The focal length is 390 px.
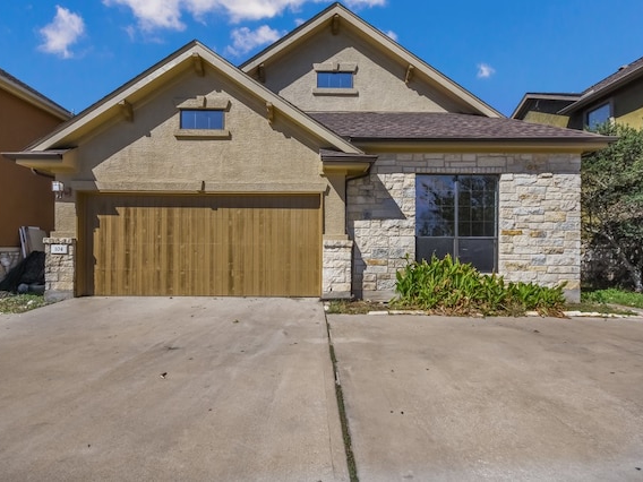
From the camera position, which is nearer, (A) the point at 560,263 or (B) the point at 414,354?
(B) the point at 414,354

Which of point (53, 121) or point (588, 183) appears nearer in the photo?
point (588, 183)

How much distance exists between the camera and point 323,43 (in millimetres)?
11180

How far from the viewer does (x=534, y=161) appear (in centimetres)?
838

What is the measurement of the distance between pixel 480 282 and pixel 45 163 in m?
8.79

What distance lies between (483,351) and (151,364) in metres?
4.04

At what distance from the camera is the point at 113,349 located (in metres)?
4.93

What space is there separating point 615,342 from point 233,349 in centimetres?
524

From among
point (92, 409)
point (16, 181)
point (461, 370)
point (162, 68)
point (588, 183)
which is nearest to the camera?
point (92, 409)

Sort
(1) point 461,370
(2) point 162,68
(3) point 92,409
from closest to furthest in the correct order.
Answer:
1. (3) point 92,409
2. (1) point 461,370
3. (2) point 162,68

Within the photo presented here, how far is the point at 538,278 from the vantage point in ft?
27.5

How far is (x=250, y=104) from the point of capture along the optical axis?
8019mm

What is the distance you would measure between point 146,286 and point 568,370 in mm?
7501

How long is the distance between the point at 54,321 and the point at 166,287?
86.6 inches

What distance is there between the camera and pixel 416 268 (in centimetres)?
783

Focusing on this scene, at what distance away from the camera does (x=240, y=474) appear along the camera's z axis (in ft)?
8.09

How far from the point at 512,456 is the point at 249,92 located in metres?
7.40

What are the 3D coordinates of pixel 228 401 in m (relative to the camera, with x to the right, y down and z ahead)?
(-0.83, 1.43, 3.48)

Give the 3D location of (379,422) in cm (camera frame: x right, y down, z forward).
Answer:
(47, 145, 313)

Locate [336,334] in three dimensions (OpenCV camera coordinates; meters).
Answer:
(0.22, 1.36, 5.71)

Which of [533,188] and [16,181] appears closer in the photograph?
[533,188]

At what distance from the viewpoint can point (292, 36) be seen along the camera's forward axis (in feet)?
35.5

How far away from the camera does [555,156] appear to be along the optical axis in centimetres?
836
